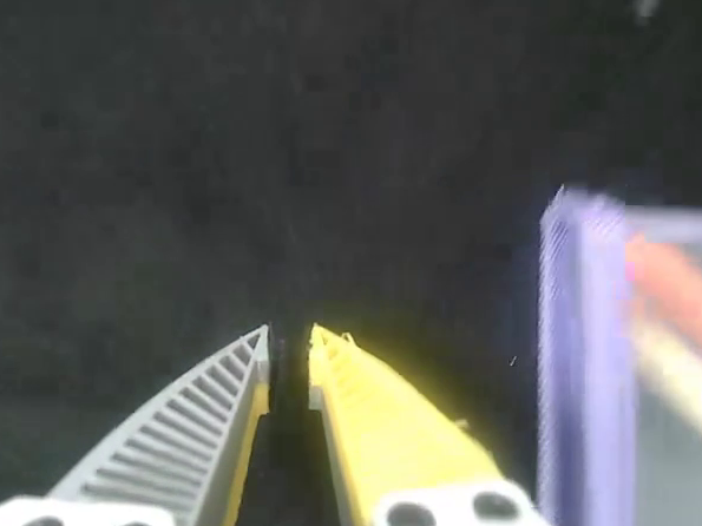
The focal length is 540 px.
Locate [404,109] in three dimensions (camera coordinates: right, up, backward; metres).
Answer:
(0.015, 0.043, -0.150)

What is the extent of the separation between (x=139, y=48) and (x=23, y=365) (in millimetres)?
96

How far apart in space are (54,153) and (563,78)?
14.4cm

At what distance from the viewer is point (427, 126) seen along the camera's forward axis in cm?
14.9

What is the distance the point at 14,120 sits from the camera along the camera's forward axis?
152 millimetres

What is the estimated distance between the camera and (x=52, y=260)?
15.0 cm

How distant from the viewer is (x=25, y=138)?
0.497 ft

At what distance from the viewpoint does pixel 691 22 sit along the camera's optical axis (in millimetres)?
148

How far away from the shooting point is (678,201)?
145mm

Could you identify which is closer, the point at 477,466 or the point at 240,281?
the point at 477,466

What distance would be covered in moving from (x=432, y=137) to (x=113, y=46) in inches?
3.75

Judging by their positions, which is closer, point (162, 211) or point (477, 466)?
point (477, 466)

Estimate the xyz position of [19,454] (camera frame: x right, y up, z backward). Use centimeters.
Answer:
(-9.3, -5.4, -14.7)

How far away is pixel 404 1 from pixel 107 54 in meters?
0.086

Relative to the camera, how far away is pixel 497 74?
149 millimetres

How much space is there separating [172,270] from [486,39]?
4.27 inches

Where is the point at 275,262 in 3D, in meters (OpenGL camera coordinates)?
(-0.021, 0.000, -0.150)

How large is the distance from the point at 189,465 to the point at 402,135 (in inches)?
3.99

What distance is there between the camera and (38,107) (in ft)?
0.499

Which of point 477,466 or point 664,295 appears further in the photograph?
point 664,295

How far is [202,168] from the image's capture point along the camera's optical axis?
151mm
